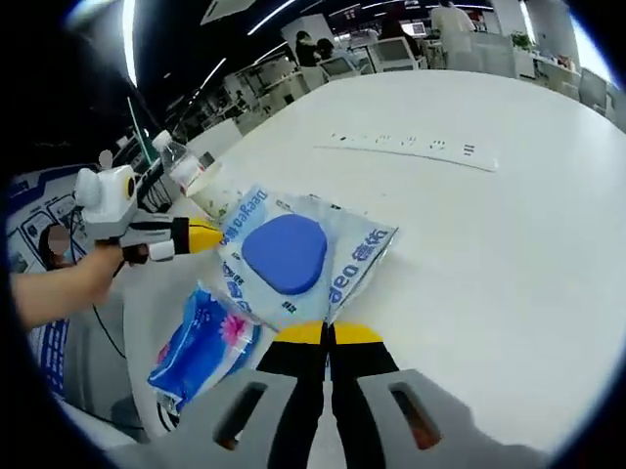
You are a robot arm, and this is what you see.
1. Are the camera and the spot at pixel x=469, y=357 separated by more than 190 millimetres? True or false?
false
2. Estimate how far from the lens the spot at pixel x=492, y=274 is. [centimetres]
Relative to the camera, the spot at pixel x=492, y=274 sits at a depth of 10.9 centimetres.
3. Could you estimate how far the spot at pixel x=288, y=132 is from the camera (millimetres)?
The spot at pixel x=288, y=132 sits 469 millimetres from the camera.
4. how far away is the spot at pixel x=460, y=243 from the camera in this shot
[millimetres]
Measured from the camera, the spot at pixel x=460, y=243 is 136 millimetres away.
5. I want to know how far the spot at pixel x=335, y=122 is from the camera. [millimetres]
Measured from the camera, the spot at pixel x=335, y=122 is 390 millimetres away.
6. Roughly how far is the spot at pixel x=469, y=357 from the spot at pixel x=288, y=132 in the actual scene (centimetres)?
The real-world distance between the spot at pixel x=469, y=357 and the spot at pixel x=288, y=132 is approximately 53.1 centimetres.
